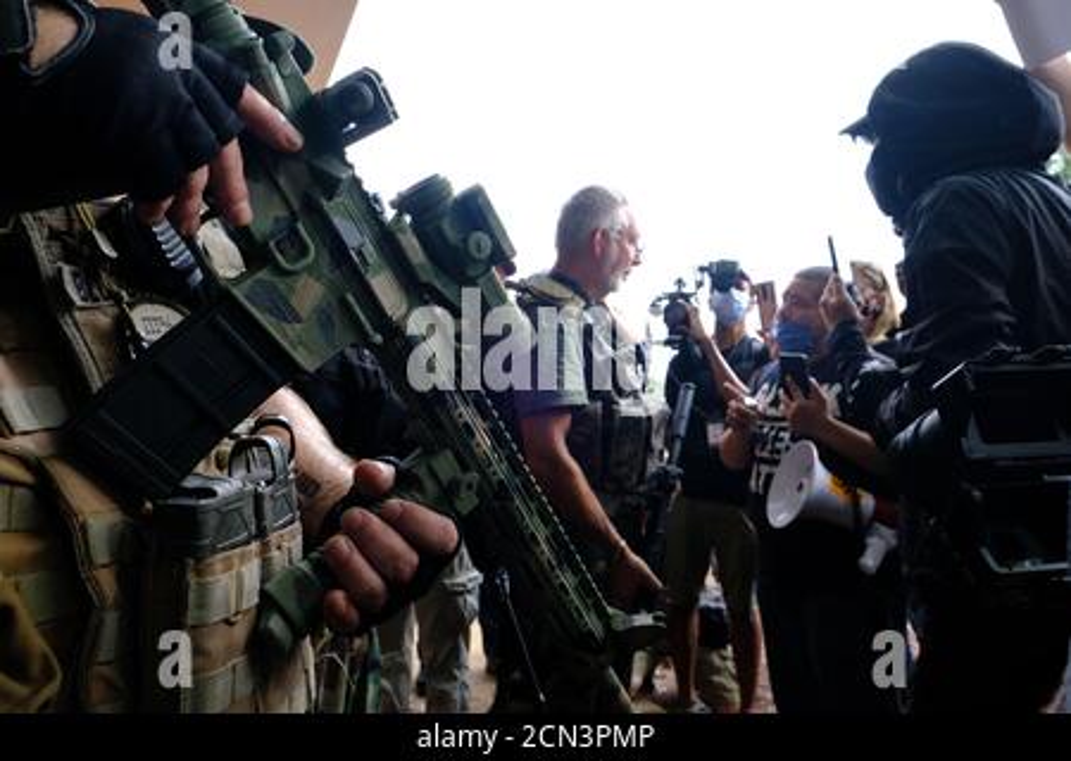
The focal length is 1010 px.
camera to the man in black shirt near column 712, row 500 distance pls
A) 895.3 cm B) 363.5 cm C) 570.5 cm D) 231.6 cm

B)

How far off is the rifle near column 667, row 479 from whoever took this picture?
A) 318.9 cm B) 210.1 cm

A)

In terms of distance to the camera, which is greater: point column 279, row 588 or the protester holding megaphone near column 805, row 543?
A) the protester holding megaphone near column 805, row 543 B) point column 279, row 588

A)

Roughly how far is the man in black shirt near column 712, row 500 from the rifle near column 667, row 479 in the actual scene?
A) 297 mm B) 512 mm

B)

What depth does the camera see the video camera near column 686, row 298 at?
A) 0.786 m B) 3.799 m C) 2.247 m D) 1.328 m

B)

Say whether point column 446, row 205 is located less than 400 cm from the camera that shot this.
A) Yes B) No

A)

